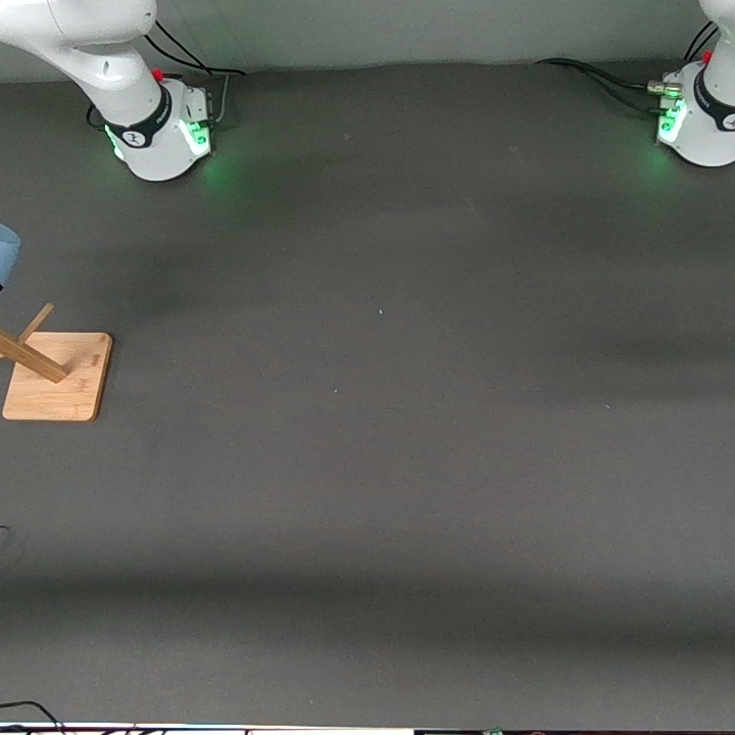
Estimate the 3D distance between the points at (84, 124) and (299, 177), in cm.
45.0
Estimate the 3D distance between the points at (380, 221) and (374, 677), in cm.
75.7
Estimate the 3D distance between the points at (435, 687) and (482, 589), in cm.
15.0
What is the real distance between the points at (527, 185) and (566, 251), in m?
0.153
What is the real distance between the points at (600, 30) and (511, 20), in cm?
17.4
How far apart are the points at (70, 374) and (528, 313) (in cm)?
78.1
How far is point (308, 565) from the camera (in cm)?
101.2
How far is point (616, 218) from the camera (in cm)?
119.6
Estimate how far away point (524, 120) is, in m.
1.269
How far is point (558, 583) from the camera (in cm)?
98.6
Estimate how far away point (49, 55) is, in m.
0.992
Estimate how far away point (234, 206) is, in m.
1.241
